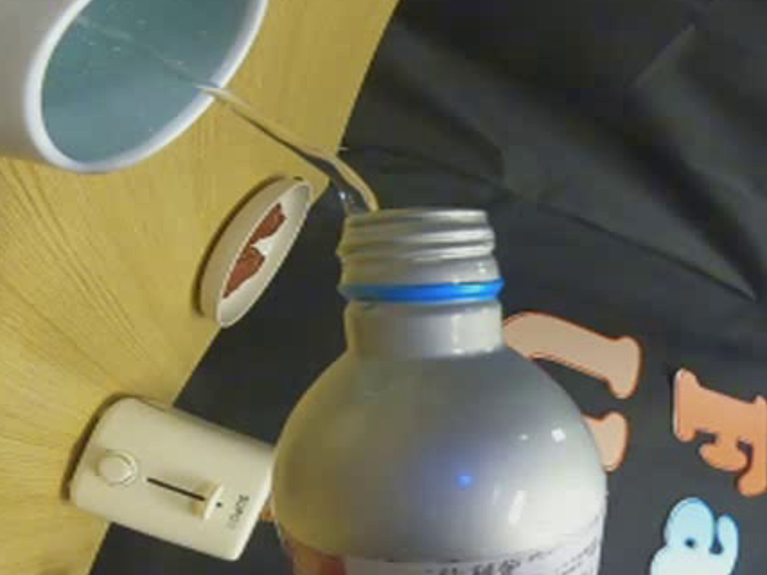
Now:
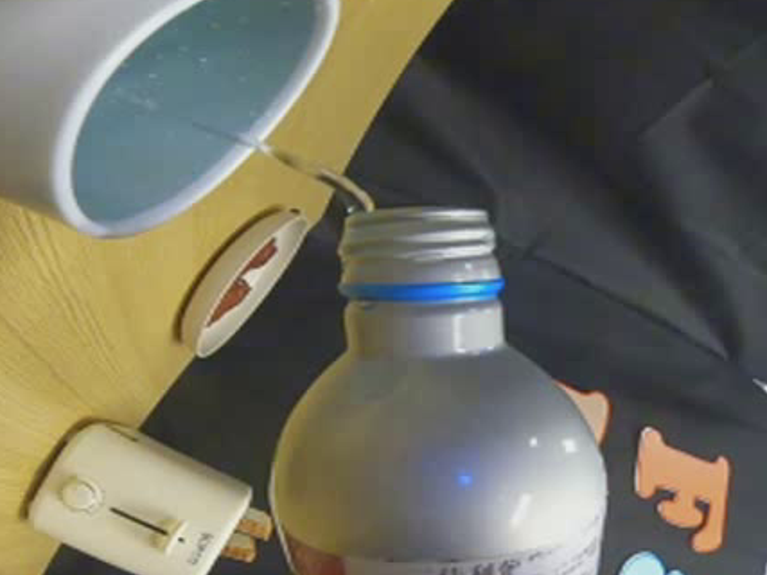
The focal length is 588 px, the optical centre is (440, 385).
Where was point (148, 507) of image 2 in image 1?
[184, 474]
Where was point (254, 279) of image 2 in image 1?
[266, 247]
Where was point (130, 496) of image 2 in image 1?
[165, 465]
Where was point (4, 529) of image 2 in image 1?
[46, 509]
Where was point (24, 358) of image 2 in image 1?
[44, 333]
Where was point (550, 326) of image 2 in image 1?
[570, 274]
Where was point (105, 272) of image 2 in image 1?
[113, 244]
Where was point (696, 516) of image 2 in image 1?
[739, 458]
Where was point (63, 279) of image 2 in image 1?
[73, 253]
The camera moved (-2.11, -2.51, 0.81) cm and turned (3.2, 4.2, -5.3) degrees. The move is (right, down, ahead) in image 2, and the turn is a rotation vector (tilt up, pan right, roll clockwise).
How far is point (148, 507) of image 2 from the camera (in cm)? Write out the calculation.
Same point in image 1: (184, 474)
Lens distortion: too large to triangulate
Depth by eye ≈ 46.3 cm
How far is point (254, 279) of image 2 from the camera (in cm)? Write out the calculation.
Same point in image 1: (266, 247)
Lens distortion: too large to triangulate
Depth by eye ≈ 70.0 cm
